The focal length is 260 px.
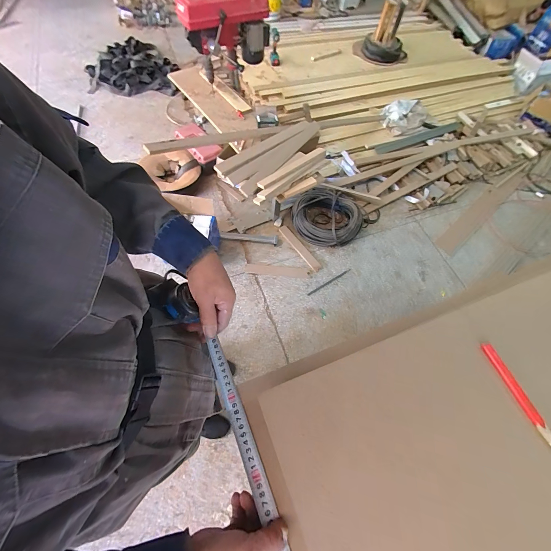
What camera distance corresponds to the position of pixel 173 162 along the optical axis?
1863mm

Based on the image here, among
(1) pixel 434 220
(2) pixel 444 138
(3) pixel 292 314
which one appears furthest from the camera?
(2) pixel 444 138

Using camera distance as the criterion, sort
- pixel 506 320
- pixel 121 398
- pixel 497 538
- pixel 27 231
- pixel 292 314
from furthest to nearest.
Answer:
pixel 292 314 → pixel 506 320 → pixel 497 538 → pixel 121 398 → pixel 27 231

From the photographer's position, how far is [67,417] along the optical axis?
0.19 m

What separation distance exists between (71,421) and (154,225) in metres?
0.25

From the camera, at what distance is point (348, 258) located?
1680mm

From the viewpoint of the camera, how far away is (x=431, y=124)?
2163 mm

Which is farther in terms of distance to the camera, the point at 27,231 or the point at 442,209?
the point at 442,209

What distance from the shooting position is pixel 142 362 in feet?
1.05

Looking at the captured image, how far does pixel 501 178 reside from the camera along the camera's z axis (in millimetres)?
2010

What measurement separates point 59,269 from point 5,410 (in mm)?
89

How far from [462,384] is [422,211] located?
5.959 feet

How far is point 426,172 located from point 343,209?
2.545ft

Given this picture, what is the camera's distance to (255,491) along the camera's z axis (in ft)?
1.08

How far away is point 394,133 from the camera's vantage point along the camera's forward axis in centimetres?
212.4

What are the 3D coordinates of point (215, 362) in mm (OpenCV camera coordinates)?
(-92, 134, 401)

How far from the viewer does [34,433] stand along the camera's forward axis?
163 millimetres

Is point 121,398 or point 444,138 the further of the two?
point 444,138

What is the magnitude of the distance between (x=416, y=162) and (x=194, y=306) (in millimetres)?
2167

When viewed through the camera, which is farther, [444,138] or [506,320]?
[444,138]

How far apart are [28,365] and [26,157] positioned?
0.444 ft

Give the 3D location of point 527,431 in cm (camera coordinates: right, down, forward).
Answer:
(31.4, 19.5, 32.4)

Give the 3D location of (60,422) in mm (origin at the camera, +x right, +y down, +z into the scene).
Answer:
(-149, 102, 180)
